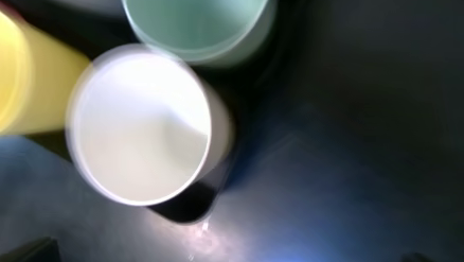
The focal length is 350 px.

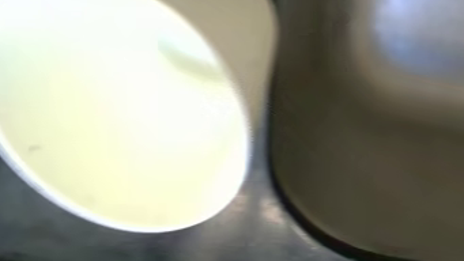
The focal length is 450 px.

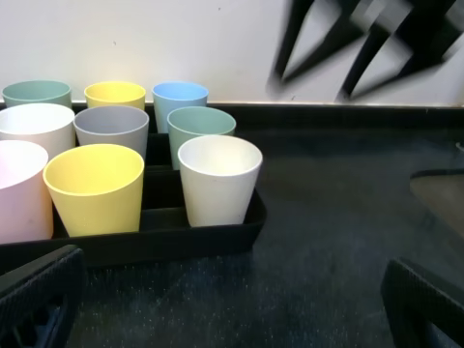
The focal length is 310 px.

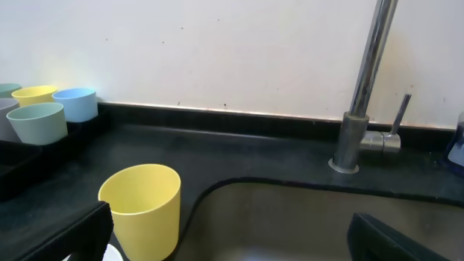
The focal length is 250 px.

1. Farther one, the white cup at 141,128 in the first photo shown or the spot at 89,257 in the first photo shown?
The spot at 89,257 in the first photo shown
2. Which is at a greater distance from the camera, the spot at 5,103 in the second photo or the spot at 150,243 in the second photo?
The spot at 150,243 in the second photo
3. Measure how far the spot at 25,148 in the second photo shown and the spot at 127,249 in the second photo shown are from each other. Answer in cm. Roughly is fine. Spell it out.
Seventeen centimetres
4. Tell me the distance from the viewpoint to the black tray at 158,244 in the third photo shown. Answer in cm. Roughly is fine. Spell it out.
Twenty-six centimetres
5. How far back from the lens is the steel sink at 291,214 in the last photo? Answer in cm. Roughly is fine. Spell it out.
Thirty-one centimetres
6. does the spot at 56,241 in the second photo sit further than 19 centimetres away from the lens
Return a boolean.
True
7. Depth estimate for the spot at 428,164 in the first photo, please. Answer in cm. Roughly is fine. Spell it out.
Twenty-one centimetres
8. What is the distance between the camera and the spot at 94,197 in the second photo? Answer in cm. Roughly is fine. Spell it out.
Twelve centimetres
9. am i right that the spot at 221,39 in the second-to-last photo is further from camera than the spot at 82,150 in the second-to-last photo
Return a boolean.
True
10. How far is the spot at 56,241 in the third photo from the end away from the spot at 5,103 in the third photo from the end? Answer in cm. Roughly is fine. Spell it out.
Nineteen centimetres
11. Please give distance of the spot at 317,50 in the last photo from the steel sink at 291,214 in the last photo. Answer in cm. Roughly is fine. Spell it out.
Twenty-eight centimetres
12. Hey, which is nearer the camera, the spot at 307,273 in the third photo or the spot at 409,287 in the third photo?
The spot at 409,287 in the third photo
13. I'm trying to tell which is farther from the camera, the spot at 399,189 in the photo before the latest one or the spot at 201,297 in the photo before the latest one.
The spot at 399,189 in the photo before the latest one
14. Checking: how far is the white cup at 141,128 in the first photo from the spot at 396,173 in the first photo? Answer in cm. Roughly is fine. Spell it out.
Sixteen centimetres
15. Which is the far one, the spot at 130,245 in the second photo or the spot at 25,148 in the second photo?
The spot at 130,245 in the second photo
